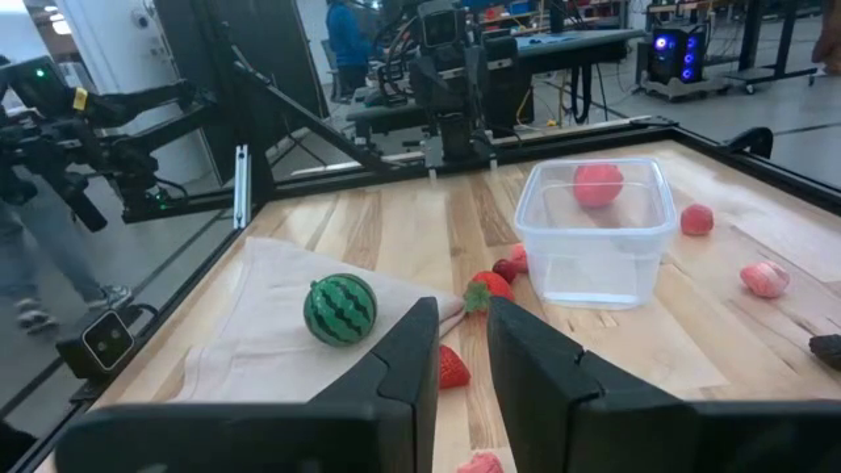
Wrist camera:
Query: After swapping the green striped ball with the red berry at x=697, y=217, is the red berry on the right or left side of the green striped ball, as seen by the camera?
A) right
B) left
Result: B) left
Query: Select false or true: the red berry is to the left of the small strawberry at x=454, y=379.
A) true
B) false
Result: B) false
